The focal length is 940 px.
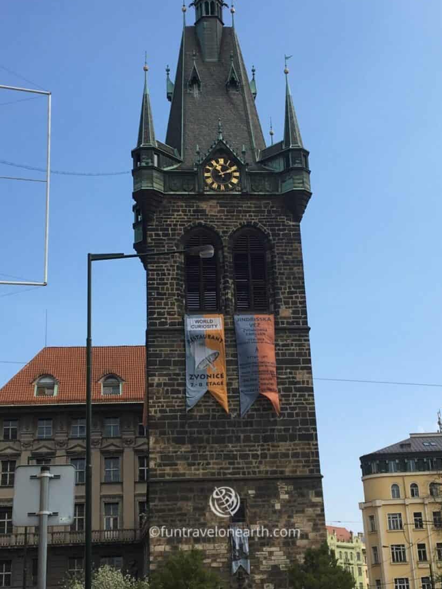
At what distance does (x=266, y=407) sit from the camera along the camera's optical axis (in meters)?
46.1

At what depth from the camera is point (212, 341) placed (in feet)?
153

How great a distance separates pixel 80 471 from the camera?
63.7m

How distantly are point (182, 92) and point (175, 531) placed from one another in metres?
25.4

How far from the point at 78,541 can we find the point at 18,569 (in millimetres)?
4189

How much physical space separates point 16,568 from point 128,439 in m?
11.0

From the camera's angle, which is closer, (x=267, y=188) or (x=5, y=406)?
(x=267, y=188)

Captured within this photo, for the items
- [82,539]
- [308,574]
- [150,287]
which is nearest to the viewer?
[308,574]

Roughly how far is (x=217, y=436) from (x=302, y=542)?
250 inches

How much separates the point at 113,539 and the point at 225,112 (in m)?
28.1

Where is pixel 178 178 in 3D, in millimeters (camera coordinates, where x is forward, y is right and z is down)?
(50360, -2288, -6255)

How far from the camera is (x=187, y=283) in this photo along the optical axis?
159ft

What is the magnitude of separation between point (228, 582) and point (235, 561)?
1006 millimetres

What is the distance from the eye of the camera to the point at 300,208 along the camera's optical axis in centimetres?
5049

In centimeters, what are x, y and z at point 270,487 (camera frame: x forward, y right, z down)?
(4496, 237, 923)

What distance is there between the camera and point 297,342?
47.5 m

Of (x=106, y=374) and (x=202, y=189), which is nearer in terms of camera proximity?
(x=202, y=189)

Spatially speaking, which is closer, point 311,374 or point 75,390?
point 311,374

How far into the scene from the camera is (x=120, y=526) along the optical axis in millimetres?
62198

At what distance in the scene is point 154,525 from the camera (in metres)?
43.7

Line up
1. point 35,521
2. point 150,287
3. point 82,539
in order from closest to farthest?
point 35,521, point 150,287, point 82,539

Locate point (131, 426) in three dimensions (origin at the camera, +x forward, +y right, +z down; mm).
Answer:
(65153, -6209, 9169)

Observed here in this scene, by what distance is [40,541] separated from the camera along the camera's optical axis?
34.0 feet
